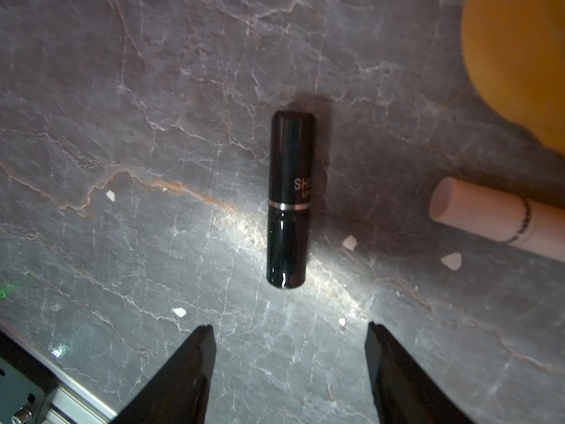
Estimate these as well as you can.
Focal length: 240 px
If tape were laid horizontally from the left edge of the picture, which would it reach using less tape, the pale pink lipstick near x=501, y=221 or the black lipstick near x=290, y=200? the black lipstick
To stack the pale pink lipstick near x=501, y=221 on top of the black lipstick near x=290, y=200, which way across the picture must the pale pink lipstick near x=501, y=221 be moved, right or left? left
Which side of the frame should the arm head for if it wants to avoid the mustard-yellow storage box near x=553, y=65: right or left? left
